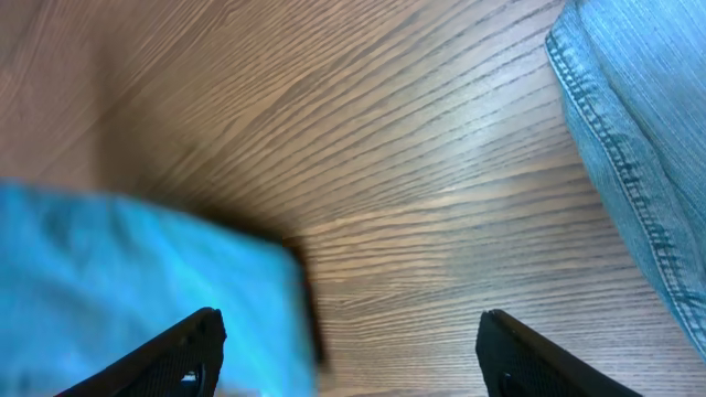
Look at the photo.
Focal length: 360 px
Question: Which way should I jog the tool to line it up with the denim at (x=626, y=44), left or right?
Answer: To line up with the denim at (x=626, y=44), the gripper must shift right.

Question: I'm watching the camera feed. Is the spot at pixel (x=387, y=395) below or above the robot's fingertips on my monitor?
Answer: The spot at pixel (x=387, y=395) appears below the robot's fingertips in the frame.

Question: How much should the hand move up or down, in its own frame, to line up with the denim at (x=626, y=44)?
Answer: The gripper's vertical error to the denim at (x=626, y=44), expressed in its own frame, is 67 millimetres up.

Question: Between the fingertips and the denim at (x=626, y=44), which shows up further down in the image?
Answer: In the image, the fingertips appear further down.

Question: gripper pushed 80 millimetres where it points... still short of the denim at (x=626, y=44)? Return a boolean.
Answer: true

